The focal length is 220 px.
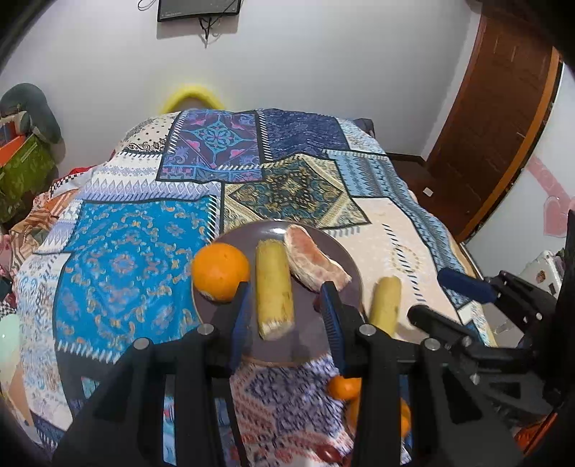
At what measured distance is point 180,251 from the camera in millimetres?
253

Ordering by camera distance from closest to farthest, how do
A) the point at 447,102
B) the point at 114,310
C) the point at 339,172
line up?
1. the point at 114,310
2. the point at 339,172
3. the point at 447,102

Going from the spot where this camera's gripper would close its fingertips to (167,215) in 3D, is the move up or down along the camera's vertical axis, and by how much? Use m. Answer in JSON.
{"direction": "up", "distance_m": 0.058}

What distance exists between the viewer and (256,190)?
1.212ft

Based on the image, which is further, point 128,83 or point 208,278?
point 128,83

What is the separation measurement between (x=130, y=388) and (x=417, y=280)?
344 millimetres

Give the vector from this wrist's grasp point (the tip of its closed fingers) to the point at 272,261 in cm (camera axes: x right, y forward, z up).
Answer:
(-1.7, 10.2, 0.3)

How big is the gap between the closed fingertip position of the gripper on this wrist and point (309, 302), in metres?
0.120

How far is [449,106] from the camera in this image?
4.444ft

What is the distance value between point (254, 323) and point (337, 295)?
14.2 centimetres

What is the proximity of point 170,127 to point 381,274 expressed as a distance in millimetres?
479

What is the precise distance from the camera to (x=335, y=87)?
1142mm

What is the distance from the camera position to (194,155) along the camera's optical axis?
371 millimetres

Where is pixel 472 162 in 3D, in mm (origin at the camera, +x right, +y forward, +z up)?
(1554, 1317, 582)

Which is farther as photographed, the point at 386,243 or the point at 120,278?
the point at 386,243

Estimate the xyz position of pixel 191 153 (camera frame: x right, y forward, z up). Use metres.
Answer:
(-0.183, 0.370, 0.146)

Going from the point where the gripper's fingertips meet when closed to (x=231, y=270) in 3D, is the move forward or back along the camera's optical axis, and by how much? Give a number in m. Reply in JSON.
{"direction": "forward", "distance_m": 0.078}

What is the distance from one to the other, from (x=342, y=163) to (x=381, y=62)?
1.225m

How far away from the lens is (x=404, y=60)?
3.384 ft

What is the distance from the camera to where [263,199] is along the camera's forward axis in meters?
0.359

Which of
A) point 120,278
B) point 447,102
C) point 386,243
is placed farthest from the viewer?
point 447,102

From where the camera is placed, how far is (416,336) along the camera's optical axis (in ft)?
0.746

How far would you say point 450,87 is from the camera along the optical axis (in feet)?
4.119

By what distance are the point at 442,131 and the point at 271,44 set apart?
1.674 m

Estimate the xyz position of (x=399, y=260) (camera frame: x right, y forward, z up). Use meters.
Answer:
(0.168, 0.304, -0.044)

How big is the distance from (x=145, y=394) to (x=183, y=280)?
195mm

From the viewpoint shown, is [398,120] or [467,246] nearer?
[467,246]
